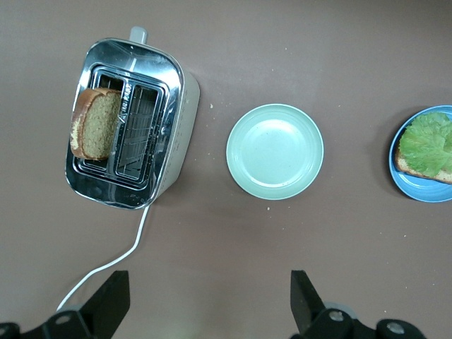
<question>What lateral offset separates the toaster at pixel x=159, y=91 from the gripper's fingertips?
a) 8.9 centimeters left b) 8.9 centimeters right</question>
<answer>a</answer>
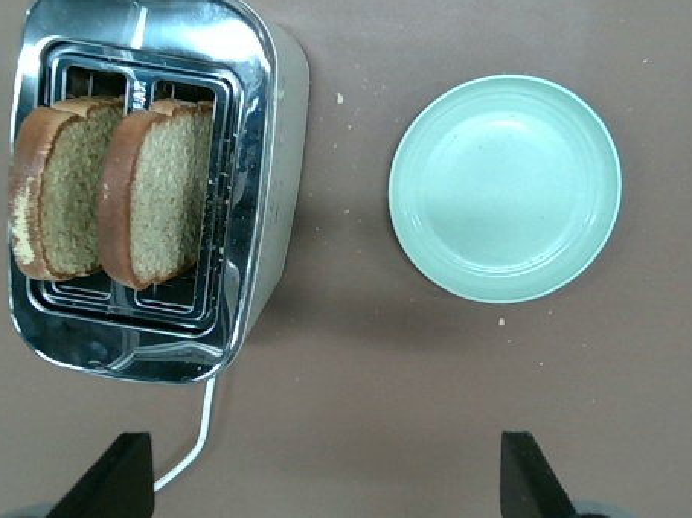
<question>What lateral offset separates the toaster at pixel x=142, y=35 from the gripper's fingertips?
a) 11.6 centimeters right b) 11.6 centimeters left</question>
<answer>b</answer>
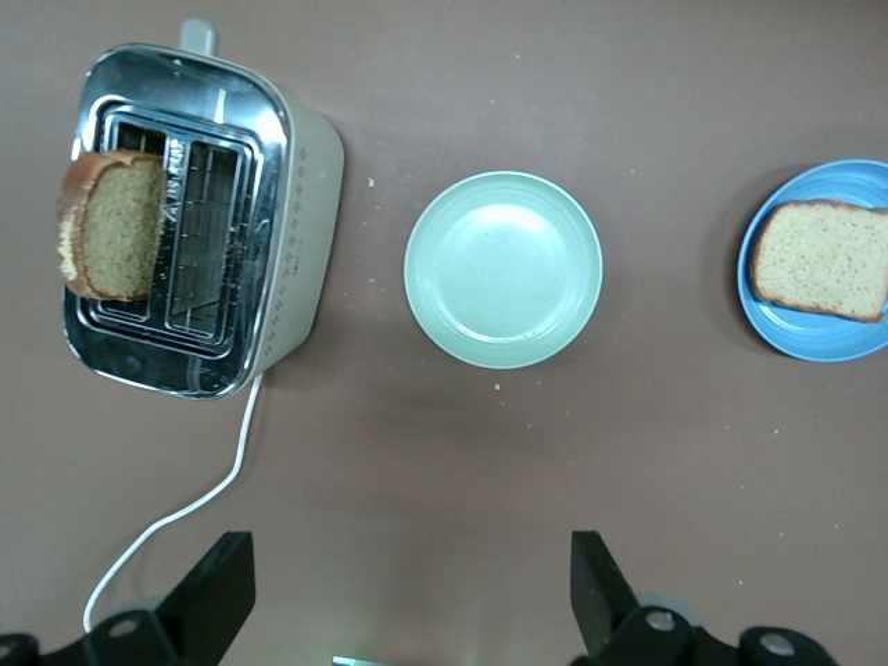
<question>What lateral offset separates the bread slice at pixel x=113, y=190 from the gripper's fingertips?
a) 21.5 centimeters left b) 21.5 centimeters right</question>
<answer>a</answer>
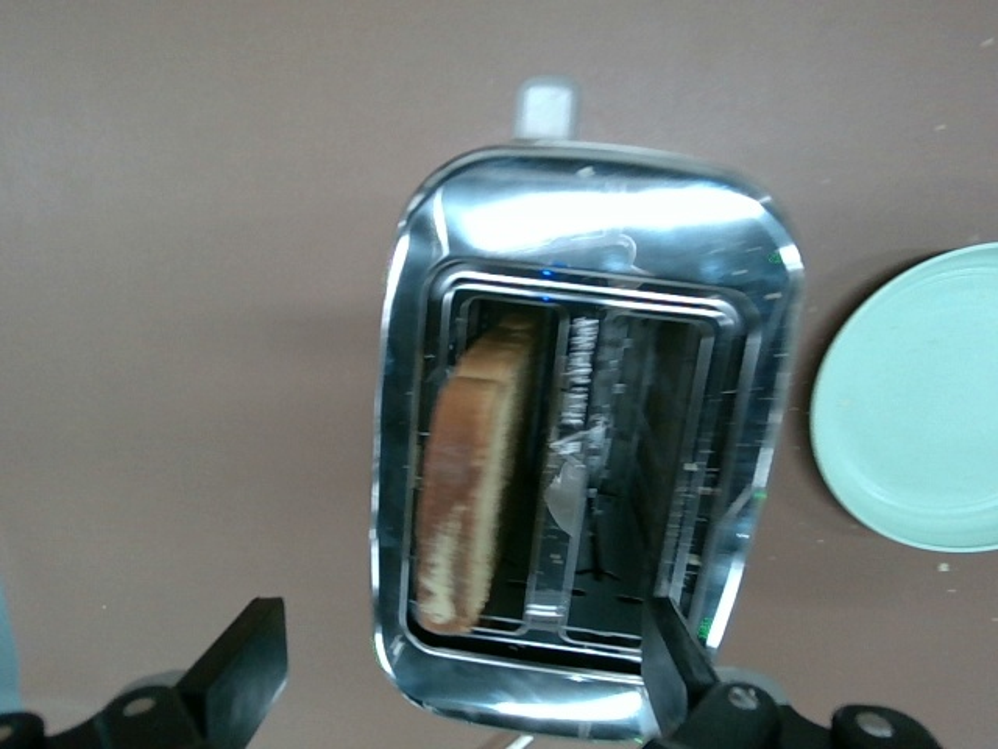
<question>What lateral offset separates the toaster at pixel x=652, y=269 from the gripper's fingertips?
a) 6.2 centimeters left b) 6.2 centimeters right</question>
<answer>b</answer>
